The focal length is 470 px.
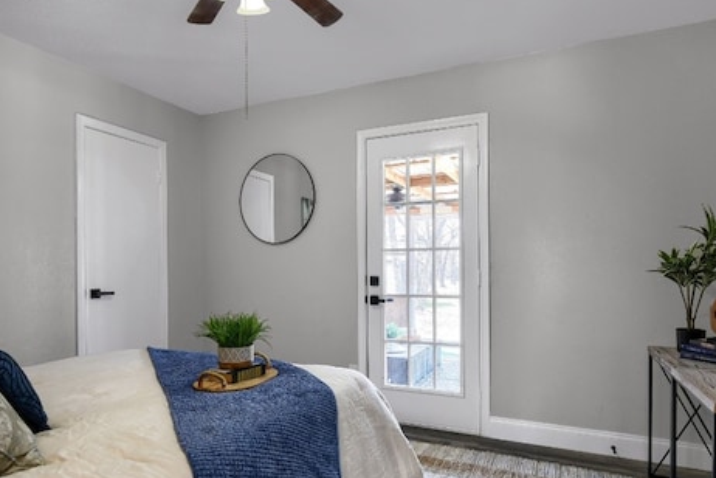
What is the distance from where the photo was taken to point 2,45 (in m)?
2.78

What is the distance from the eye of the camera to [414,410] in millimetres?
3247

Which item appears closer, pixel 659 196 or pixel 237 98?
pixel 659 196

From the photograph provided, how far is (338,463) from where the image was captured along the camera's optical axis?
161 centimetres

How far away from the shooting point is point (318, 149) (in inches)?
146

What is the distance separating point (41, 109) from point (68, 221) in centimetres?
70

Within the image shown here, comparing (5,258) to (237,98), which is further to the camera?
(237,98)

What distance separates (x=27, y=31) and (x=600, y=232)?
3541mm

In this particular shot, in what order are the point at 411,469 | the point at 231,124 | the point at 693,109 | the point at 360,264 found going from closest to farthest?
the point at 411,469 < the point at 693,109 < the point at 360,264 < the point at 231,124

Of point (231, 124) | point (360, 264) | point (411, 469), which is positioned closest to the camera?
point (411, 469)

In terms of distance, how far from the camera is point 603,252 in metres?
2.81

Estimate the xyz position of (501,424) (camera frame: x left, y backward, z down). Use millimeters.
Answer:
(-940, -2985, 1217)

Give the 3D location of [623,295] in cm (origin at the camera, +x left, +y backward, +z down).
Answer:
(-157, -275, 34)

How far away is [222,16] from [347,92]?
1.20m

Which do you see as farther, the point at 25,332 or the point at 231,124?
the point at 231,124

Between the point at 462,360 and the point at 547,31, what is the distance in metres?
2.09

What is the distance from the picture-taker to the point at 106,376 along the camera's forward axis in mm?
1943

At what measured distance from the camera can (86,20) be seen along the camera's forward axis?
2671 millimetres

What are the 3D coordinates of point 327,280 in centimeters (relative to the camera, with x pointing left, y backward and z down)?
(23, -362, 33)

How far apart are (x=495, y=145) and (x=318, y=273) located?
1596mm

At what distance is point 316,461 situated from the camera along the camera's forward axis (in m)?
1.48

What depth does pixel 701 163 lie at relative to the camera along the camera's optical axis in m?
2.63

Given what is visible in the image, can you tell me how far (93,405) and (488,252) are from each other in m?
2.39
